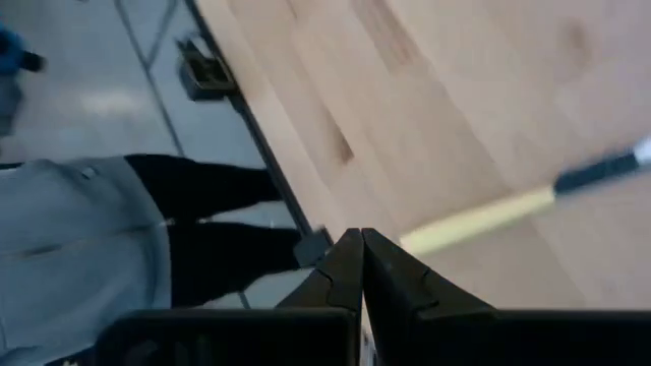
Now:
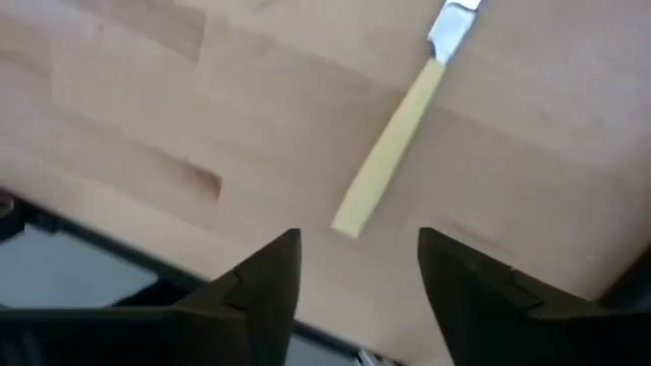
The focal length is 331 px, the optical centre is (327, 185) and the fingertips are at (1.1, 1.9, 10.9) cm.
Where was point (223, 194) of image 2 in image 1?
[348, 165]
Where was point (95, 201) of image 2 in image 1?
[266, 104]
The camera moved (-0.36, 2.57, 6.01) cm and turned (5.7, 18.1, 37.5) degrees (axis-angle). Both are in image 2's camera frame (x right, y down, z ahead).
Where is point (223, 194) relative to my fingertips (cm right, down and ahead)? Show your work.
Match in image 1: (348, 165)
Lens distortion: small
With the camera's turn undone = (348, 165) rotated by (-5.7, -18.1, -37.5) degrees = (243, 221)
Shift in y = 221 - 194 = 27 px
Pixels from centre = 221 - 185 = 36 px
Depth = (focal length * move down - pixels from centre * move ahead) / shift = (331 * 2.57 - 36 * 6.01) / 27 = (850.67 - 216.36) / 27 = 634.31 / 27 = 23.5 cm
Right of the camera = (x - centre x) * depth / focal length = (223 - 327) * 23.5 / 331 = -7.4 cm
Down from the camera = (y - centre y) * depth / focal length = (194 - 185) * 23.5 / 331 = 0.6 cm
Offset = (right, down, depth) - fingertips = (-7.4, 0.6, 23.5) - (1.1, 1.9, 10.9) = (-8.5, -1.3, 12.6) cm
Between the fingers? no
